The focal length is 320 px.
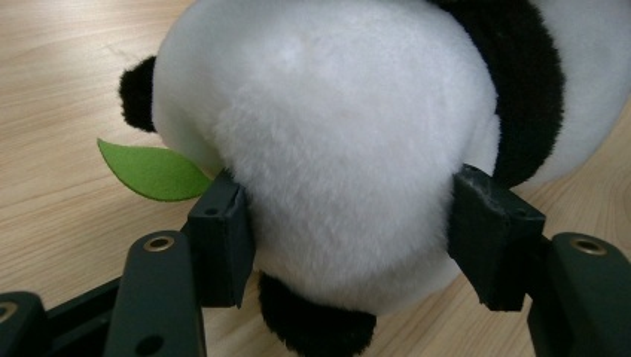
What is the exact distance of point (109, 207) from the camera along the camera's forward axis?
0.514 feet

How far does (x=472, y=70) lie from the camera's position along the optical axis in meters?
0.089

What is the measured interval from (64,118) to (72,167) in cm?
4.0

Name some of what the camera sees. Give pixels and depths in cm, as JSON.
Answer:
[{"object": "green felt leaf", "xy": [152, 173], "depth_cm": 17.2}]

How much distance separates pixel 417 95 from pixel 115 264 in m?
0.141

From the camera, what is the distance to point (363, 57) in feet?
0.262

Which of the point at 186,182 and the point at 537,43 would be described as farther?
the point at 186,182

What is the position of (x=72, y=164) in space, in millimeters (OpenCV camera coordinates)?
(-127, -8, 168)

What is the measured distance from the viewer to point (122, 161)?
0.570ft

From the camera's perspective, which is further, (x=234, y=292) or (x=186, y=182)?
(x=186, y=182)

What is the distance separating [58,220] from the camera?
0.148 metres

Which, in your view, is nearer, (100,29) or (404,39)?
(404,39)

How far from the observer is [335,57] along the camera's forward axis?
0.079 meters

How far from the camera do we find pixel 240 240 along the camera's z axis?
79mm

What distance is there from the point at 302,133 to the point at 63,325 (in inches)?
2.44

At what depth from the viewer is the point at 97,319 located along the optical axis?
0.063 m

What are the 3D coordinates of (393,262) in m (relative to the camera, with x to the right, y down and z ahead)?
(0.020, 0.022, 0.083)

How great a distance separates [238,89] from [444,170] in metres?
0.056
